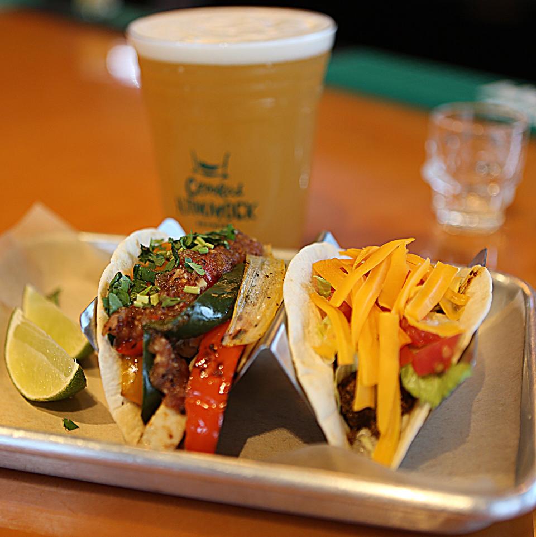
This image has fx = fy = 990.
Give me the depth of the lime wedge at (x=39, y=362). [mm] 362
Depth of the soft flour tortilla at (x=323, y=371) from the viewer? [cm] 32.0
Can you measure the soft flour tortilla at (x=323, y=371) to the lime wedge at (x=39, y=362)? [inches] 4.3
